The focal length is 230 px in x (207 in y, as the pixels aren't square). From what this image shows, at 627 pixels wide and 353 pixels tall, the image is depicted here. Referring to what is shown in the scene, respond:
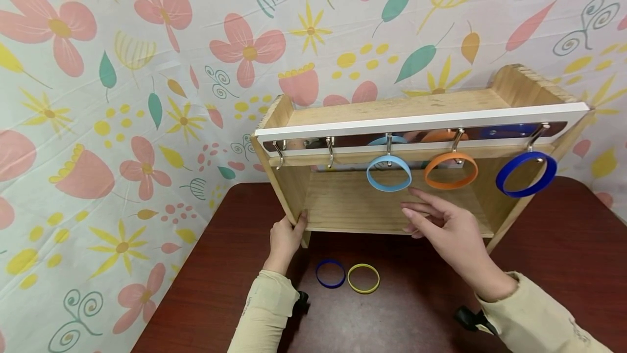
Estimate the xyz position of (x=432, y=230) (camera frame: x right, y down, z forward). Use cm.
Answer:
(17.4, 8.1, 31.5)

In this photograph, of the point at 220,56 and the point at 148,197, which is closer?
the point at 220,56

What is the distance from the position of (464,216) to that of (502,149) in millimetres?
103

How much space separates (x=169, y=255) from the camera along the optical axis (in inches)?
22.76

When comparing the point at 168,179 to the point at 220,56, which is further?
the point at 168,179

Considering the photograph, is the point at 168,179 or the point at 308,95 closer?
the point at 308,95

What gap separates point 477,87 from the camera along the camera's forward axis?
0.441 metres

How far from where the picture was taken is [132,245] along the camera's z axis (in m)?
0.476

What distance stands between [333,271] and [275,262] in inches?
6.21

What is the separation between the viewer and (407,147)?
32.2 centimetres

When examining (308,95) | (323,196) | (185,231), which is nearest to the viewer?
(308,95)

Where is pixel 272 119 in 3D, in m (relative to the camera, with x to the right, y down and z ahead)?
(-0.055, -0.109, 0.402)

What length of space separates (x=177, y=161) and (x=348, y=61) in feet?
1.661

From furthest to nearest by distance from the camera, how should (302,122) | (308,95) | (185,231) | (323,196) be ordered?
(185,231), (323,196), (308,95), (302,122)

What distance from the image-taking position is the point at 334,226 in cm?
50.1

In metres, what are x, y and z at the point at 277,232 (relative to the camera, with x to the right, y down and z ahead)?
(-0.059, 0.133, 0.501)

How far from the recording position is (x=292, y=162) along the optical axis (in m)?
0.373

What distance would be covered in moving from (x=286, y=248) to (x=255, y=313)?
130mm

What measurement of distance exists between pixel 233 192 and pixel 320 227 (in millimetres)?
505

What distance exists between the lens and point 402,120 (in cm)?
27.9

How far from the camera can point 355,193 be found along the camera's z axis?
56.4 cm

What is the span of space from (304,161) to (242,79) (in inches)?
11.12

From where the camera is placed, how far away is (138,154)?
1.697ft
